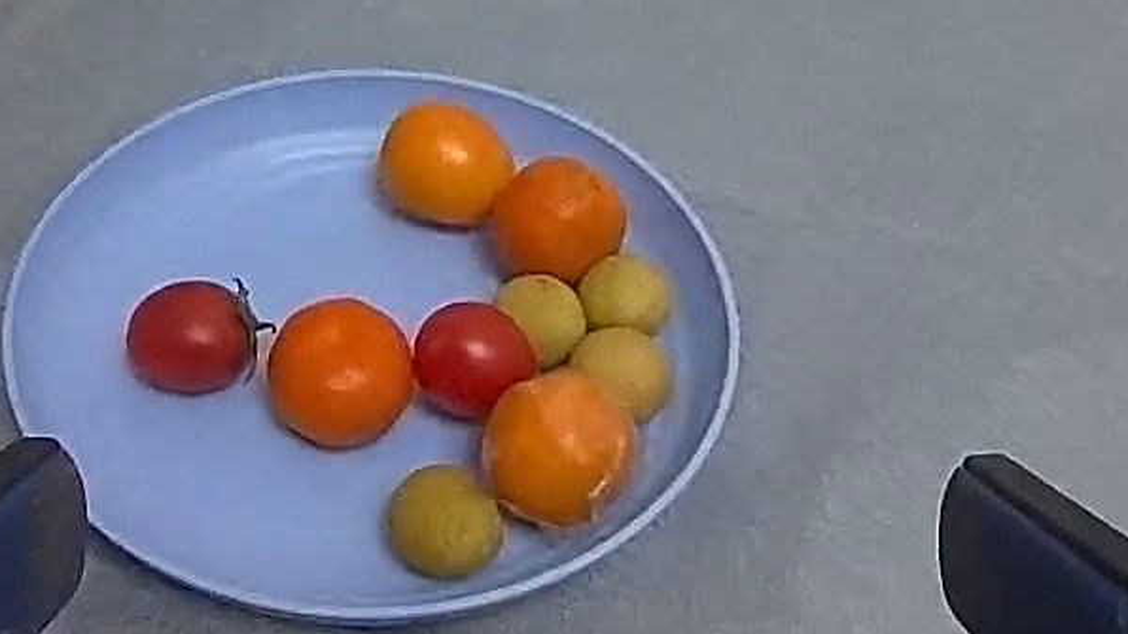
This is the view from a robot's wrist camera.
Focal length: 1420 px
When the red cherry tomato at (470, 347) and the round light-blue plastic plate at (248, 184) are compared by distance to the camera, the closer is the red cherry tomato.
To fit around the large orange mandarin at (553, 432), the fingers should spread 3.7 centimetres.
In reality, the small orange fruit at (553, 218) is 3.8 centimetres wide.
Measured from the camera, the closer of the small orange fruit at (553, 218) and the large orange mandarin at (553, 432) is the large orange mandarin.
The real-world width of the round light-blue plastic plate at (248, 184) is close to 19.5 centimetres.
